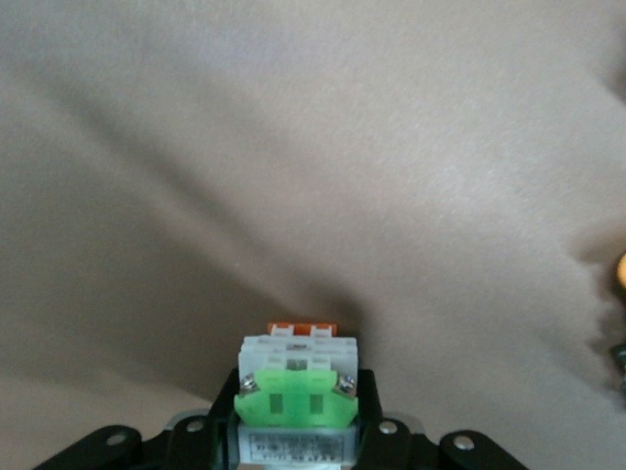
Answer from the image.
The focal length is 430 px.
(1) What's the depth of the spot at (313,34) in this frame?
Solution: 124mm
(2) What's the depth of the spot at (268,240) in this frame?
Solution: 140mm
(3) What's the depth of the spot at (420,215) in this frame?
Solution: 141mm
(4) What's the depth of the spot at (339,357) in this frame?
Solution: 128mm
